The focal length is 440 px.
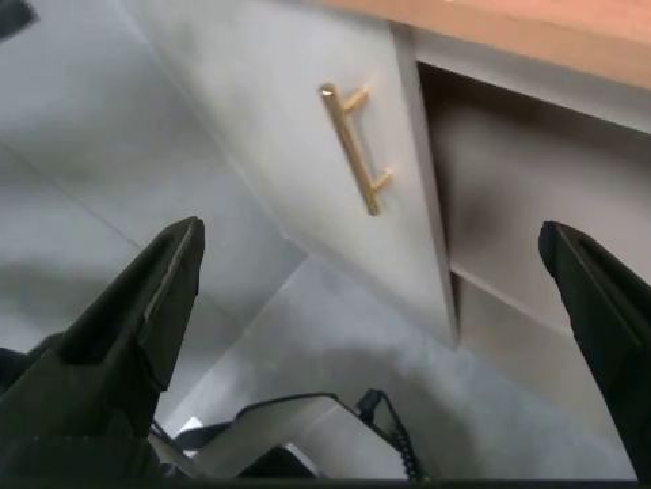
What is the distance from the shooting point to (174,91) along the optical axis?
63.1 cm

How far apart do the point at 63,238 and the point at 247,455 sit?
414 millimetres

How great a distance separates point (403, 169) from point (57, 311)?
24.39 inches

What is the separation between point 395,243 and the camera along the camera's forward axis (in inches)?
19.64

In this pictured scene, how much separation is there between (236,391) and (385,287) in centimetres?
50.3

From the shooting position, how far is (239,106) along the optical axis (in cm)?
50.6

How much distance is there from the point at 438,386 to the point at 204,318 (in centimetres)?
49.4

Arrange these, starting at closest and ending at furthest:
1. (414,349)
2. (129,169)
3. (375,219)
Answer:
(375,219)
(129,169)
(414,349)

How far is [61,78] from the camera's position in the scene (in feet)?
1.754

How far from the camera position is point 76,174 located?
607mm

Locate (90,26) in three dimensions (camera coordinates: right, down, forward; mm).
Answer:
(-272, -252, 524)

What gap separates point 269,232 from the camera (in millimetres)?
937

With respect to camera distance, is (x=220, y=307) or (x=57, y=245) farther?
(x=220, y=307)

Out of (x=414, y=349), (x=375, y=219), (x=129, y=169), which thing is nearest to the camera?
(x=375, y=219)

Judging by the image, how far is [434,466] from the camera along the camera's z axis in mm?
800

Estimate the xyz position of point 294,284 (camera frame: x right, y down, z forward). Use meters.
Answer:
(-0.071, 0.094, 1.066)

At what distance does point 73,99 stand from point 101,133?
5.4 cm

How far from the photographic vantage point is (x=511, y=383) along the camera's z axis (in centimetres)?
81.8

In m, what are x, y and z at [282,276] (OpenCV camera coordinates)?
(-0.098, 0.073, 1.044)

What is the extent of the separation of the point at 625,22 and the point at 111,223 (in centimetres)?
67.9

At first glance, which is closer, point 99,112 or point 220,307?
point 99,112

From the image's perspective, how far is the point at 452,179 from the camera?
59.4 centimetres
